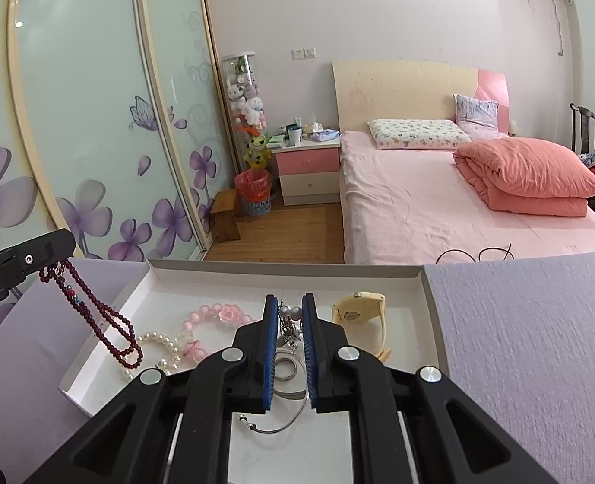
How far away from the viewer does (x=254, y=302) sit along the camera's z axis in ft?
0.890

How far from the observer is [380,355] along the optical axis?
18.0cm

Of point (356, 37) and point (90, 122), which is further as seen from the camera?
point (356, 37)

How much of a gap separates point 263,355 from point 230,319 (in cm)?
18.2

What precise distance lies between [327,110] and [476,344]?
199.6 centimetres

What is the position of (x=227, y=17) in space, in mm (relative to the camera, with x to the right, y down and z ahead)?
(-524, -1731, 1455)

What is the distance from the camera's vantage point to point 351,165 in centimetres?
137.0

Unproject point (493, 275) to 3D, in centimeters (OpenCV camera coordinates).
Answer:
(23.3, 4.1, 25.2)

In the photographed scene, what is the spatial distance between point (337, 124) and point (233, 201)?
0.993 metres

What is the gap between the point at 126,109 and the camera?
92.3 centimetres

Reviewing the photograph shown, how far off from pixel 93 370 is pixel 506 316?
0.434 meters

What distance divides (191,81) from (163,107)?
44.3cm

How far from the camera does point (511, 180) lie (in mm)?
748

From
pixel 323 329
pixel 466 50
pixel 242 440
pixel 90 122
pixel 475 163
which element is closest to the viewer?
pixel 323 329

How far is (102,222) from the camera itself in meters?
0.843

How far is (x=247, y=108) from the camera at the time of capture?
1.719 meters

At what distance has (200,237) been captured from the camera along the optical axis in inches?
62.87

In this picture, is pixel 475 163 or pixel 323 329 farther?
pixel 475 163

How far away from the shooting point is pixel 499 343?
0.184 metres

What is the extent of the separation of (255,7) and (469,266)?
7.140 feet

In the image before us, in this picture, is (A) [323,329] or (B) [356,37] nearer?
(A) [323,329]

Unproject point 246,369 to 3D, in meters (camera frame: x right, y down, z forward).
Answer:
(-0.015, 0.038, 0.072)

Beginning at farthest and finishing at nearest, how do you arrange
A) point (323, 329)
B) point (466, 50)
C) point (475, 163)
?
point (466, 50) → point (475, 163) → point (323, 329)
